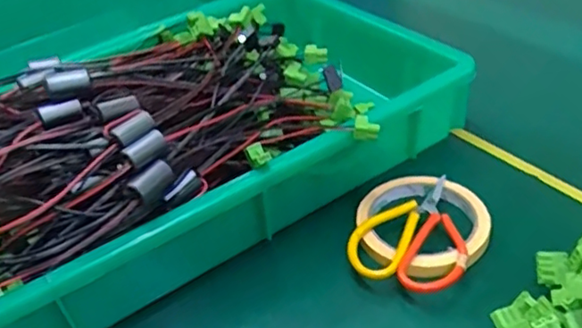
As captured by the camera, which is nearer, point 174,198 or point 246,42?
point 174,198

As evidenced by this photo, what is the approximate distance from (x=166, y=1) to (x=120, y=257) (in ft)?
2.262

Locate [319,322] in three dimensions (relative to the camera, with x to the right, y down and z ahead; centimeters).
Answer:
(1.9, 10.6, 39.9)

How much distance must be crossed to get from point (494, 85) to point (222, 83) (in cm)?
56.5

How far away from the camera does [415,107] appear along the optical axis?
462 mm

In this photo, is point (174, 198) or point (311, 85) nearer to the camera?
point (174, 198)

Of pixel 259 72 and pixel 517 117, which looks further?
pixel 517 117

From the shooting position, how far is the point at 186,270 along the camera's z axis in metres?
0.419

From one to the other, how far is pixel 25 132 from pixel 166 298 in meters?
0.151

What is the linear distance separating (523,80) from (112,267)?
0.713 metres

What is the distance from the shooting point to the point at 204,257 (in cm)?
42.3

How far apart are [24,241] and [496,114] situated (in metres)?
0.709

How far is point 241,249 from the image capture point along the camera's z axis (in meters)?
0.446

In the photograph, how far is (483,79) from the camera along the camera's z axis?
88.4 cm

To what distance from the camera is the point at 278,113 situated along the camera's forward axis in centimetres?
45.2

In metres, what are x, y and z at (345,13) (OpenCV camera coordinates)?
(0.058, -0.159, 0.624)

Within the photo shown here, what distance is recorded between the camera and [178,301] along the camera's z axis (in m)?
0.428

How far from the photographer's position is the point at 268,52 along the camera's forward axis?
0.460 metres

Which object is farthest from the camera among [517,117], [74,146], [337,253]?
[517,117]

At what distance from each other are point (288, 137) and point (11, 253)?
206 mm

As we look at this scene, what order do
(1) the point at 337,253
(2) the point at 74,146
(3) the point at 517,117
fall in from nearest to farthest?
(2) the point at 74,146, (1) the point at 337,253, (3) the point at 517,117

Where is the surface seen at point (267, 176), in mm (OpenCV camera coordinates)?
(-16, 9, 406)

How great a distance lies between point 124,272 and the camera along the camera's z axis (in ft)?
1.232
